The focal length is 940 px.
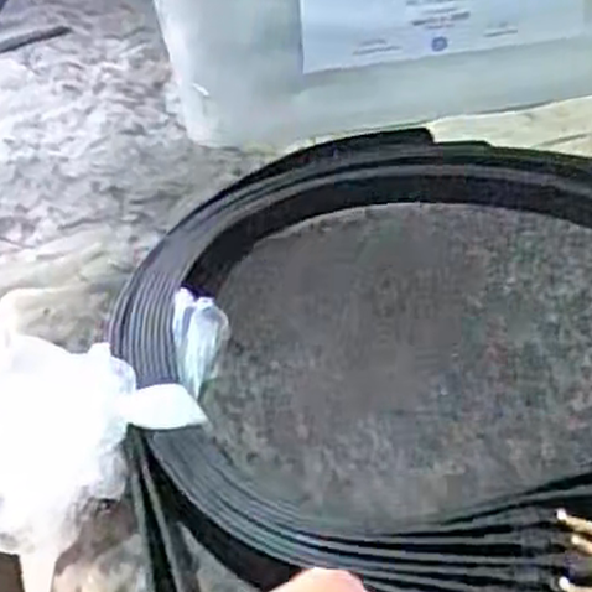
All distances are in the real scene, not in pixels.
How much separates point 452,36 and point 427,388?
462mm

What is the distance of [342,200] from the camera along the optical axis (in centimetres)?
81.2

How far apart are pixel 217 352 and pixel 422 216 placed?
25.1 centimetres

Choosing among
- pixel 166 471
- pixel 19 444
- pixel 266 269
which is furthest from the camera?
pixel 266 269

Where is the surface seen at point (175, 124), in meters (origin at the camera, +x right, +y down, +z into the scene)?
(-0.128, -0.183, 1.003)

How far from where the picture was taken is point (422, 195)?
0.81 m

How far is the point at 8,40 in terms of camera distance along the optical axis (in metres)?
1.37

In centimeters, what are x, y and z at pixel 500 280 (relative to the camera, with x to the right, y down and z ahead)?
(15.4, -1.2, 70.1)

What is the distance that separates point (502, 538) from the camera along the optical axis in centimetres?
45.6

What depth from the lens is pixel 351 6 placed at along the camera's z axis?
2.931 feet

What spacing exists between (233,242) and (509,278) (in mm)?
222

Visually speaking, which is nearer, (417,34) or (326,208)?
(326,208)

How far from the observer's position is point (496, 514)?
1.538 ft

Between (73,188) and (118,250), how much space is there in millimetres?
139

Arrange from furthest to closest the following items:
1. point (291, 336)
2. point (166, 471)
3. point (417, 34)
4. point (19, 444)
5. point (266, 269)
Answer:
point (417, 34) → point (266, 269) → point (291, 336) → point (166, 471) → point (19, 444)

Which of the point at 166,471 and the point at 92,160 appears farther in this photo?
the point at 92,160

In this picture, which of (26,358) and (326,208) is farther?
(326,208)

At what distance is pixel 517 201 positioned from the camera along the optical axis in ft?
2.61

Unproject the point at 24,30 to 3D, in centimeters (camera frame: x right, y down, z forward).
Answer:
(-39.7, -39.0, 138.4)

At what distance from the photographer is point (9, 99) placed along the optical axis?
1096 millimetres

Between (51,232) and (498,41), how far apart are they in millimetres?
482

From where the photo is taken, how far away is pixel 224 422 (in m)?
0.59

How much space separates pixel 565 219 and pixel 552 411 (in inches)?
9.88
